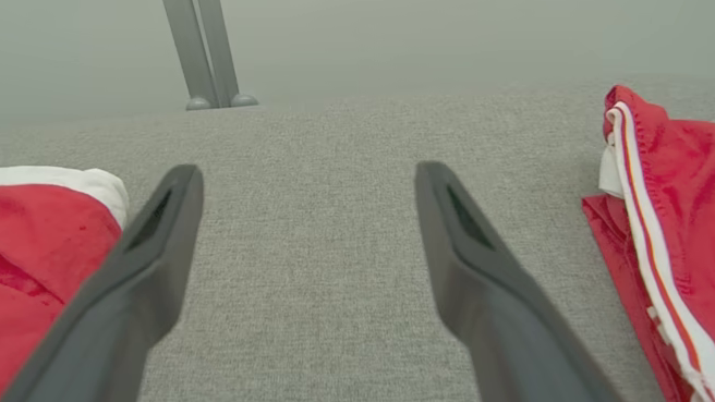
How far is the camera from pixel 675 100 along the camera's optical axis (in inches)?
16.99

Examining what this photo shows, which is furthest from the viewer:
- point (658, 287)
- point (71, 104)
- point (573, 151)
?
point (71, 104)

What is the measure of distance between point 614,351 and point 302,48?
1.884ft

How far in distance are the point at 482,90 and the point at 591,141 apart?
0.347 ft

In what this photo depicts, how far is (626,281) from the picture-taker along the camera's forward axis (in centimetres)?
27.8

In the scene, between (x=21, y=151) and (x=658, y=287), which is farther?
(x=21, y=151)

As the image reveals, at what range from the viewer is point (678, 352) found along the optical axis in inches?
8.61

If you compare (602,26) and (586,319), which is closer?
(586,319)

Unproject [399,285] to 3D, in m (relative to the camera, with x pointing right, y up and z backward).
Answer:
(0.020, -0.042, -0.282)

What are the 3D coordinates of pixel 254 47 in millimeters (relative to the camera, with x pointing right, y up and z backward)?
(-142, 212, -723)

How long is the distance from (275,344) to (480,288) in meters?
0.19

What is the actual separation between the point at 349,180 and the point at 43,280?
0.19m

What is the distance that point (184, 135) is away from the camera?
42.5 cm

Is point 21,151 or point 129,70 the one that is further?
point 129,70

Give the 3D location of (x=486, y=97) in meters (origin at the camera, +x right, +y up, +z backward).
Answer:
(0.103, 0.083, -0.444)

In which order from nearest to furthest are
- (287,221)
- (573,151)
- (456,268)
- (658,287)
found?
(456,268) → (658,287) → (287,221) → (573,151)

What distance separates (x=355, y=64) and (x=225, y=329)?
1.782 ft

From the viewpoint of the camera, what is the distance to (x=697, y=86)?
1.511 feet

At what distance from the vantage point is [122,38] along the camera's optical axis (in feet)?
2.32

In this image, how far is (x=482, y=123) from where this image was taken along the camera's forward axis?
1.338 ft

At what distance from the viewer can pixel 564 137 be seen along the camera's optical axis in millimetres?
385

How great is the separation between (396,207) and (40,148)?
1.009 ft

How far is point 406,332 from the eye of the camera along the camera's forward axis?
0.26 metres
